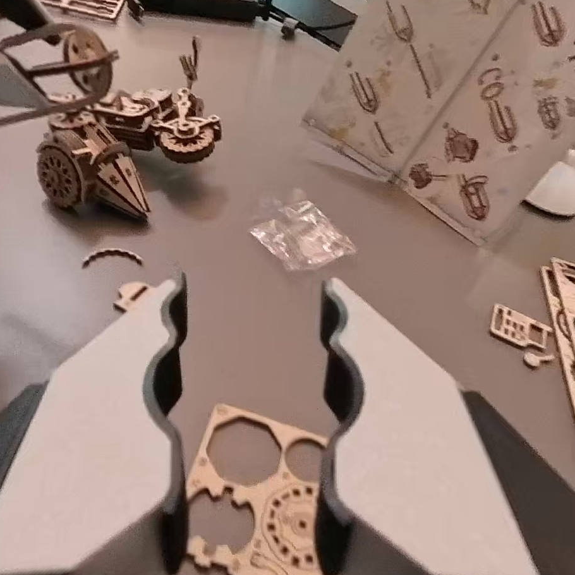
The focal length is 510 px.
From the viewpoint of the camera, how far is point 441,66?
379 millimetres

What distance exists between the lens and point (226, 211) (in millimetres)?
339

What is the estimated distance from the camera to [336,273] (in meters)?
0.322

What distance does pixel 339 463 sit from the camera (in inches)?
3.01

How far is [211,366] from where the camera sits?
9.85 inches

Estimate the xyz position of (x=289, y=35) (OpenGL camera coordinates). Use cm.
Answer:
(-0.3, 26.3, -56.2)

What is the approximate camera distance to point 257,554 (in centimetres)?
19.1

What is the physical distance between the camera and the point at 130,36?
0.484m

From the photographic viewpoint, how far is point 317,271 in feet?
1.050

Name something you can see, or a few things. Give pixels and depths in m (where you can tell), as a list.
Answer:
- clear plastic bag [300,230]
- punched wooden sheet [260,526]: 0.199 m
- model [103,145]: 0.317 m
- instruction sheet [484,86]: 0.375 m
